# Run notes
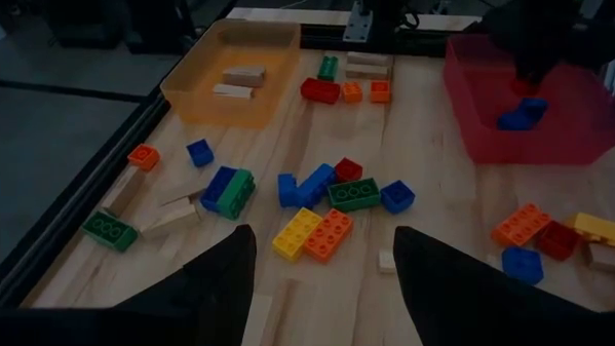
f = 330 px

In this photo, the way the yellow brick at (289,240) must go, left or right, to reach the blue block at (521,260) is right.
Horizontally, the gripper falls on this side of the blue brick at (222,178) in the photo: right
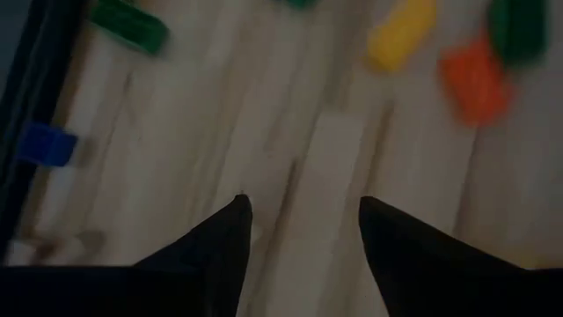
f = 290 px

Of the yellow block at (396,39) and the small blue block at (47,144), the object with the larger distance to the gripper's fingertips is the small blue block.
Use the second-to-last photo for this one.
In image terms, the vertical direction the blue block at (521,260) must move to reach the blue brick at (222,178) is up.
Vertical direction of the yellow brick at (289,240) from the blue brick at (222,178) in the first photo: down
